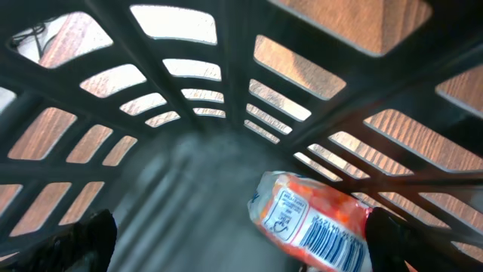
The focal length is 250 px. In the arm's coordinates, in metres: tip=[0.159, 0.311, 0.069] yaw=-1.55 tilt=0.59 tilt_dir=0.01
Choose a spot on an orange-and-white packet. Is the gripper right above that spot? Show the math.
Orange-and-white packet: at (311, 218)
Where the gripper would land: (239, 205)
Gap right in the picture ≈ 0.027 m
Gap up in the picture ≈ 0.002 m
Picture right, in the arm's axes = (cos(yaw), sin(yaw)) = (cos(-1.55), sin(-1.55)) = (0.021, -1.000)
Picture up, in the arm's axes = (-sin(yaw), cos(yaw)) = (1.000, 0.021)
Move = gap right · picture right + gap up · picture up = 0.027 · (0.021, -1.000) + 0.002 · (1.000, 0.021) = (0.003, -0.027) m
New position = tip + move = (0.159, 0.311) + (0.003, -0.027) = (0.162, 0.284) m
Distance to move = √(0.003² + (-0.027)²) = 0.027 m
Lined up (within 0.02 m)? 0.027 ≥ 0.02, so no
